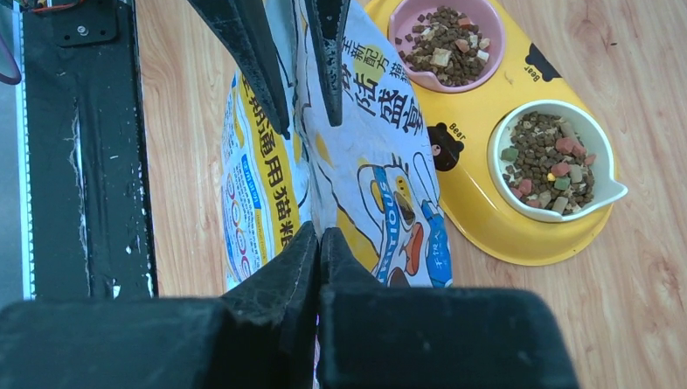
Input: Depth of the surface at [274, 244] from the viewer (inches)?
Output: Depth: 7.8 inches.
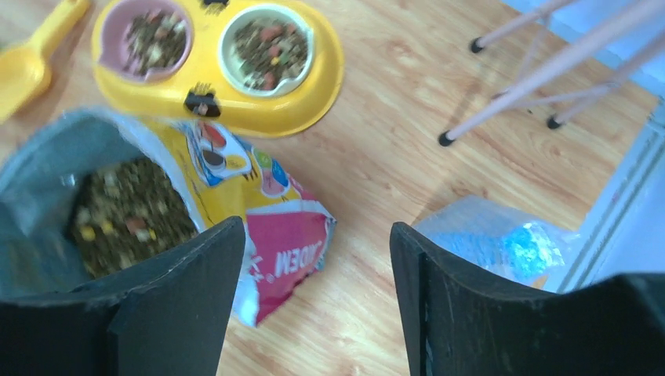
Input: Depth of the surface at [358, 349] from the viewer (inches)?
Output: Depth: 18.6 inches.
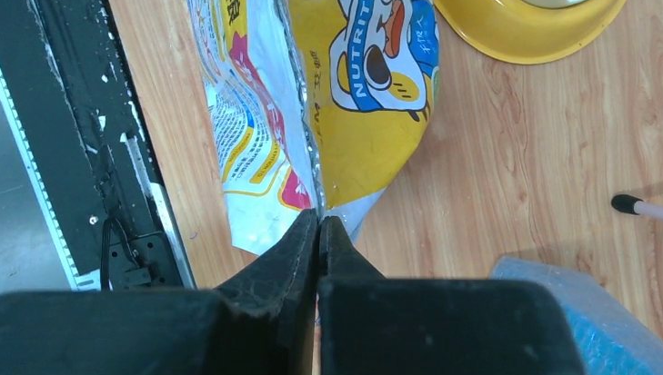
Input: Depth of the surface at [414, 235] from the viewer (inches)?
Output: Depth: 16.8 inches.
